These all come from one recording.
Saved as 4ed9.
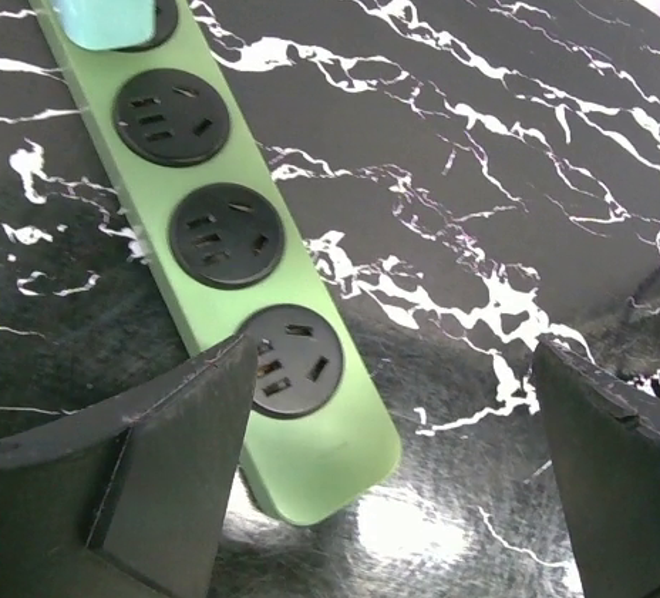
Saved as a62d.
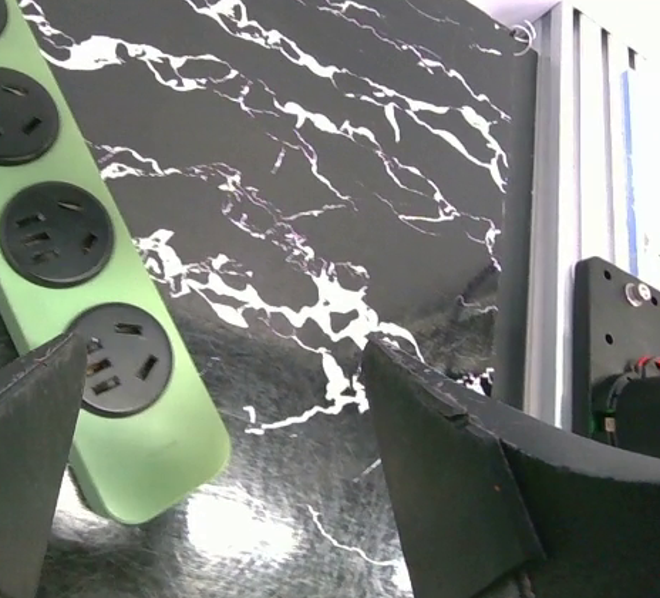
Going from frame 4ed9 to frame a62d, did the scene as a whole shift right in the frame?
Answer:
No
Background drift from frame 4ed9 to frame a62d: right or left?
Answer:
Left
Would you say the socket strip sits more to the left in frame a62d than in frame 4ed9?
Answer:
Yes
